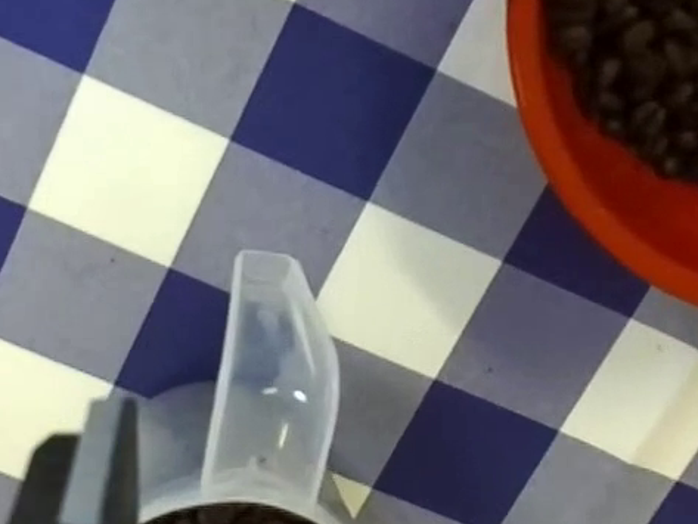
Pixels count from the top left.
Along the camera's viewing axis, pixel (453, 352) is 327 mm out.
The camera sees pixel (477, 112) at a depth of 306 mm.
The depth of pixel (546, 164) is 254 mm.
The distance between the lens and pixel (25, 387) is 313 mm.
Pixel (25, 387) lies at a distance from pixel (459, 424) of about 132 mm.
